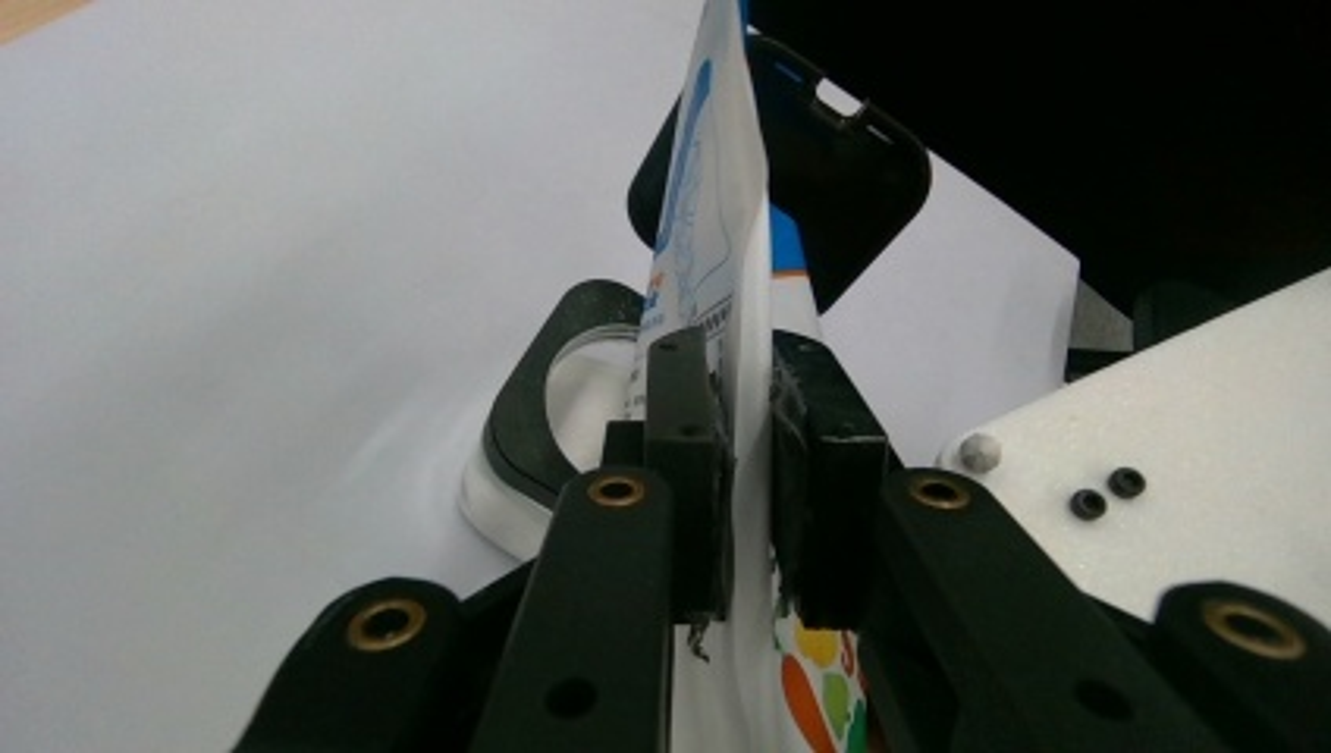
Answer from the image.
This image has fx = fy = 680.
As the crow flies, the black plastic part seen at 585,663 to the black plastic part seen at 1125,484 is 3.1 inches.
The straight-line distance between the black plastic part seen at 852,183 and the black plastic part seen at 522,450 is 4.6 inches.
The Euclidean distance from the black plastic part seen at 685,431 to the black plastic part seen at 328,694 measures 2.1 inches.
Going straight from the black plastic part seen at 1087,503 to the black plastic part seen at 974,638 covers 1.7 inches.
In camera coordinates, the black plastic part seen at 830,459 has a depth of 3.5 inches.
